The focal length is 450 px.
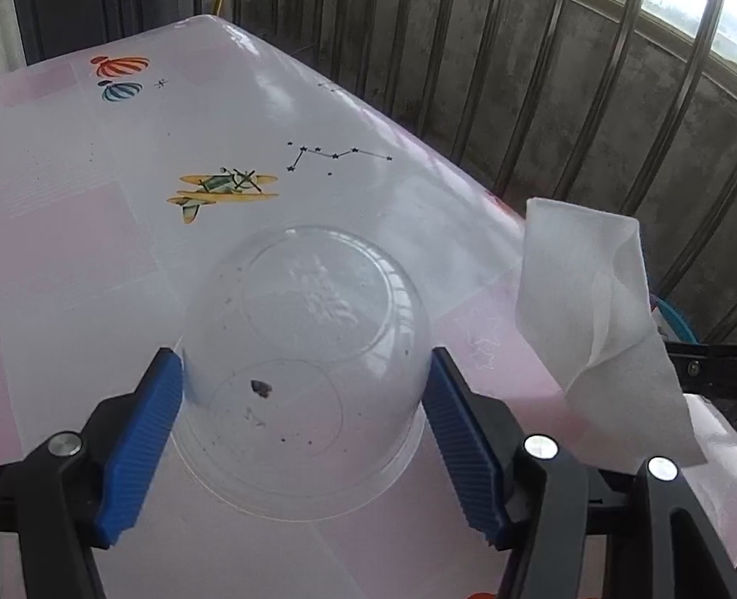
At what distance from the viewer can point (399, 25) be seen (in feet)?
3.31

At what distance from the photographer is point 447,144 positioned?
3.604ft

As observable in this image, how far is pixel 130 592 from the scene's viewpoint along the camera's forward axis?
12.1 cm

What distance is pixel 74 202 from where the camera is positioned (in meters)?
0.24

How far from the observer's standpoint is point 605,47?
2.310 ft

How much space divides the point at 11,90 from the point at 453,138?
38.46 inches

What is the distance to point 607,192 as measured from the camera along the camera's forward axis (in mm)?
857

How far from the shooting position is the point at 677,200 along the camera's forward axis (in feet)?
2.36

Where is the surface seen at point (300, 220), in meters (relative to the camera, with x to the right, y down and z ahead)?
(-0.040, -0.046, 0.258)

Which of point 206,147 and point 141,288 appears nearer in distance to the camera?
point 141,288

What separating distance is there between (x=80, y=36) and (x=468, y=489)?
983mm

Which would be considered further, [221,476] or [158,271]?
[158,271]

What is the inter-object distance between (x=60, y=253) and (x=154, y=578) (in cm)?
18.4

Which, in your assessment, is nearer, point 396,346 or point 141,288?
point 396,346

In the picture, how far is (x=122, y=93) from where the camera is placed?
0.34 metres

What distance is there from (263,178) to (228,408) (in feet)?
0.67

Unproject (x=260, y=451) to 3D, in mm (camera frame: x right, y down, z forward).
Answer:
(-27, 41, 111)

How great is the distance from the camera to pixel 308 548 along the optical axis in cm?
15.0

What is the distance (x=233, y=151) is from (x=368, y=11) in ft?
3.46

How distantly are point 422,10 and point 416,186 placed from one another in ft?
3.04

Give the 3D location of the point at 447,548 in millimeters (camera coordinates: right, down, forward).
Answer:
(35, 99, 157)

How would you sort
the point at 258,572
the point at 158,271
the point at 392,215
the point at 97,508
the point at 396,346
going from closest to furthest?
the point at 97,508 → the point at 396,346 → the point at 258,572 → the point at 158,271 → the point at 392,215

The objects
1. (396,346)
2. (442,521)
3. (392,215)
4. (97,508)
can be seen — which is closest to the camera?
(97,508)
